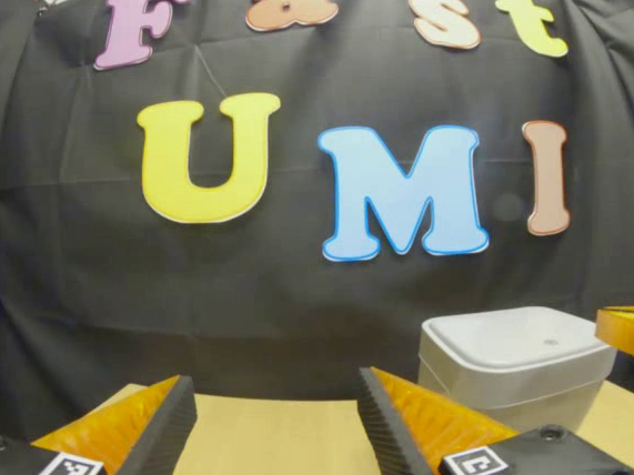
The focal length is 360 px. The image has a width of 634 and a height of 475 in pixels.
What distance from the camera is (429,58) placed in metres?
0.777

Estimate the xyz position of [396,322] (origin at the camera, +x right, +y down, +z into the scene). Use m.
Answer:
(0.184, 0.216, 0.769)

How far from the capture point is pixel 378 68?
31.03 inches

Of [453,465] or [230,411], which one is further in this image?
[230,411]

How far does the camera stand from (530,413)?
292mm

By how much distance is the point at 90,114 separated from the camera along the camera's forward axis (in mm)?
768

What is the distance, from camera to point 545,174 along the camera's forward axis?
0.757 m

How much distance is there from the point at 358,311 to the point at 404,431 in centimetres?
69.5

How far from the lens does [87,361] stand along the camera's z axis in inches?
30.33

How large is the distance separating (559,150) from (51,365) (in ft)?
5.120

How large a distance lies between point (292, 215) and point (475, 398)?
58.6 centimetres

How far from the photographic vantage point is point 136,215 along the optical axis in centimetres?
77.4

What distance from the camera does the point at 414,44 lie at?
2.564 ft

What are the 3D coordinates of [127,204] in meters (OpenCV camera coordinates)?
(-0.459, -0.089, 0.772)

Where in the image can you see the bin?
[517, 357]

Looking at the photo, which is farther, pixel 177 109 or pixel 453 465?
pixel 177 109

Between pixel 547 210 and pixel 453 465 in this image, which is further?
pixel 547 210

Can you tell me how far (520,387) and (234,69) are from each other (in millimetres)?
932
